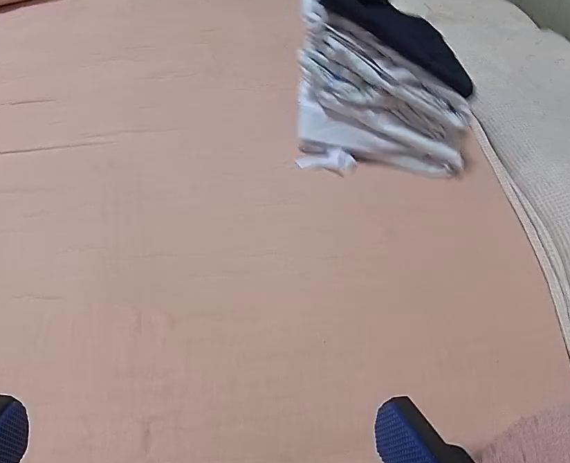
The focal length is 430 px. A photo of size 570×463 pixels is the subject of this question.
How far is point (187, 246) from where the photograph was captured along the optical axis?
0.32 m

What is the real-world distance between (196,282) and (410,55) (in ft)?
0.86

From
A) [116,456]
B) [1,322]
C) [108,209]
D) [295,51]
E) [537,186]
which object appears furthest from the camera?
[295,51]

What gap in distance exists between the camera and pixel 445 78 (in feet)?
1.14

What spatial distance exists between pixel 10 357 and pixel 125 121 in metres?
0.27

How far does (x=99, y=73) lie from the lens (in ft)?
1.56

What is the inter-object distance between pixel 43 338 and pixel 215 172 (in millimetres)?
202

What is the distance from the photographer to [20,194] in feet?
1.08

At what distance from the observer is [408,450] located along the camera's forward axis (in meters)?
0.09

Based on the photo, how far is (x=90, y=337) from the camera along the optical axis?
0.26 meters

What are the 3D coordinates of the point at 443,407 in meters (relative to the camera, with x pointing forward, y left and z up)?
(0.255, -0.111, -0.112)

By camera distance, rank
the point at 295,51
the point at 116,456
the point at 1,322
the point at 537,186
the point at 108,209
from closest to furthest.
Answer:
1. the point at 116,456
2. the point at 1,322
3. the point at 108,209
4. the point at 537,186
5. the point at 295,51

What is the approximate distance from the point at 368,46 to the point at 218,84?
19.7cm

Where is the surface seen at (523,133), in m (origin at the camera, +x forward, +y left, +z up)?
(0.455, -0.299, 0.125)

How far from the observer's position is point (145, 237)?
12.42 inches

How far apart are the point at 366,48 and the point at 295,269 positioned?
0.20 meters

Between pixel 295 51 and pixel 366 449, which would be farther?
pixel 295 51

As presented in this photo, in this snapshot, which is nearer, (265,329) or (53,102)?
(265,329)

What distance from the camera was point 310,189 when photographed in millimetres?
370

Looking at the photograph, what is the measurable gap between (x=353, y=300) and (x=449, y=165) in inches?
7.49

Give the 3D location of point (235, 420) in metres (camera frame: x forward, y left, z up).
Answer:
(0.234, 0.027, -0.112)

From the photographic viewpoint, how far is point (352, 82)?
14.18 inches

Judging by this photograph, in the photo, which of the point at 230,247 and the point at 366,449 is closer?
the point at 366,449
